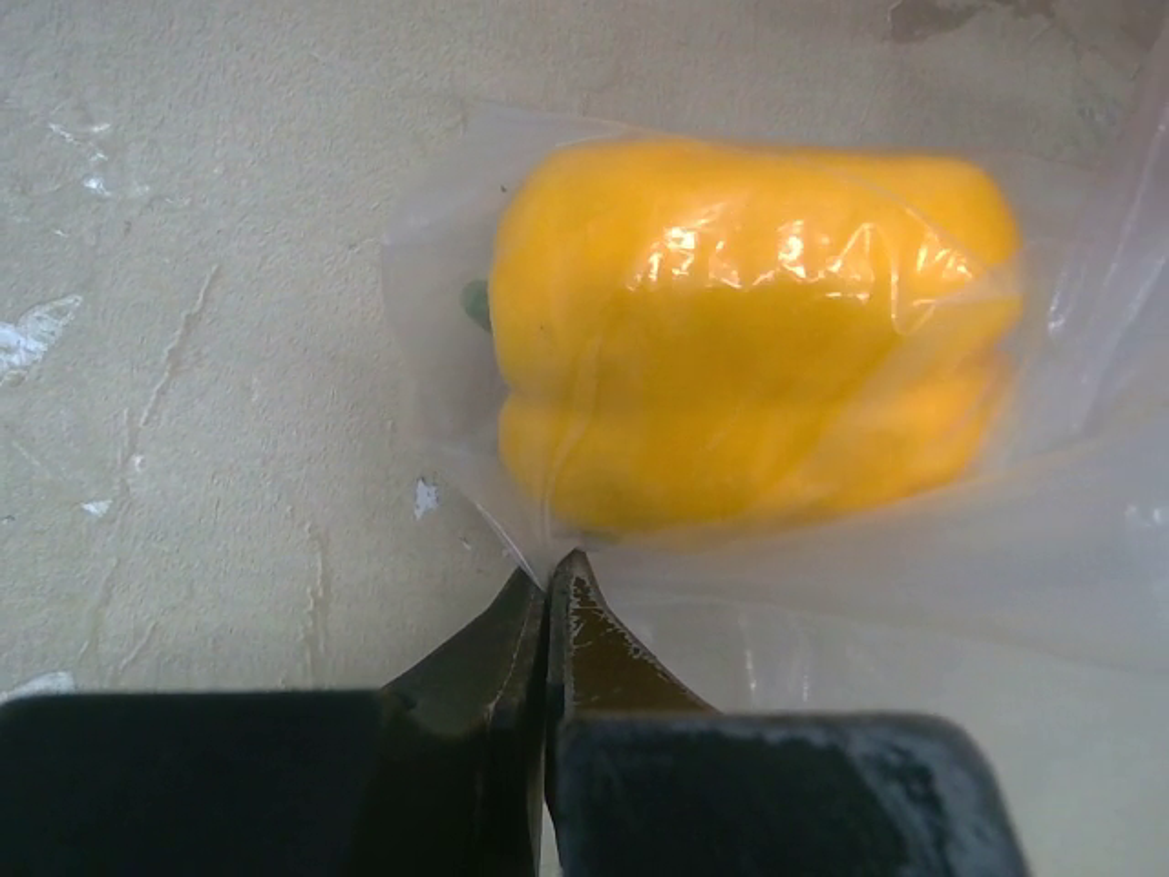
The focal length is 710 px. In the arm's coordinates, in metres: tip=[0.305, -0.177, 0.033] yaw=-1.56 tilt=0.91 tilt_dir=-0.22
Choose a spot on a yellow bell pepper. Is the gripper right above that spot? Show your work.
Yellow bell pepper: at (749, 355)
Where the gripper would land: (534, 554)
Error right in the picture: about 0.025 m
Error up in the picture: about 0.039 m
Picture right, in the arm's axes = (cos(yaw), sin(yaw)) = (cos(-1.56), sin(-1.56)) = (0.011, -1.000)
Picture up, in the arm's axes = (-sin(yaw), cos(yaw)) = (1.000, 0.011)
Move = error right * picture right + error up * picture up = 0.025 * (0.011, -1.000) + 0.039 * (1.000, 0.011) = (0.039, -0.025) m
Goal = tip + move = (0.305, -0.177) + (0.039, -0.025) = (0.344, -0.202) m
Distance to move = sqrt(0.039^2 + (-0.025)^2) = 0.046 m
Lined up (within 0.02 m)? 0.046 >= 0.02, so no
